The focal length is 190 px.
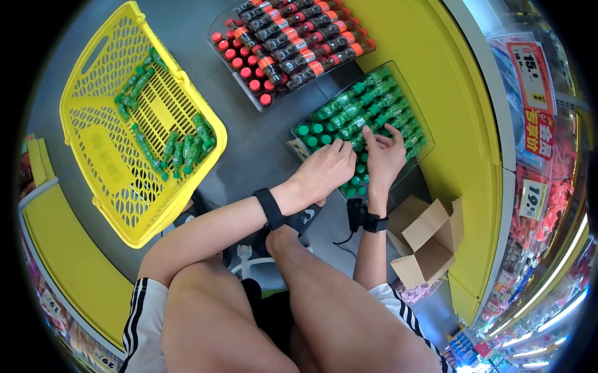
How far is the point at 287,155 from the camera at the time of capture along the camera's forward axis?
0.500m

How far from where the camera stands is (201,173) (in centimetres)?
23.9

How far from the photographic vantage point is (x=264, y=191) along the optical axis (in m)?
0.287

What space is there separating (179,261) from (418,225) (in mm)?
535

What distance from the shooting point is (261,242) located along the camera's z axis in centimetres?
53.5

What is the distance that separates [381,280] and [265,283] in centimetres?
46.6

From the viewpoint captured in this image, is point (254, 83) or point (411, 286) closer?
point (254, 83)

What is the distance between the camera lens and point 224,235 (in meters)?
0.244

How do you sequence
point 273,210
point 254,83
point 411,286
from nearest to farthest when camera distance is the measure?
point 273,210 → point 254,83 → point 411,286

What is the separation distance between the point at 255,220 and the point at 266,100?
0.240 meters

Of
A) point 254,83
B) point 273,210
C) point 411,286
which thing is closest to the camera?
point 273,210

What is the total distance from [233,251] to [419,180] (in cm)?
68.8

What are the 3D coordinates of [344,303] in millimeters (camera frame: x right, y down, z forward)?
(40, 128, 195)

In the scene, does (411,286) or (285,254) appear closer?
(285,254)

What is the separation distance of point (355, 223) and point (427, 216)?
23.0cm

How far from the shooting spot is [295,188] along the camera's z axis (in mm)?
296

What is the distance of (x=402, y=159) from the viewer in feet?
1.125

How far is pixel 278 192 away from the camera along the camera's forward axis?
0.288 m

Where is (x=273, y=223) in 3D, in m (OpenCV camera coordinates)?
(-0.054, 0.044, 0.279)

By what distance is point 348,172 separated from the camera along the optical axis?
1.078ft

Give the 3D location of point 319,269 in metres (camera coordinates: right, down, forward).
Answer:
(0.015, 0.119, 0.285)

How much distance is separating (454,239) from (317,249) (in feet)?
1.567
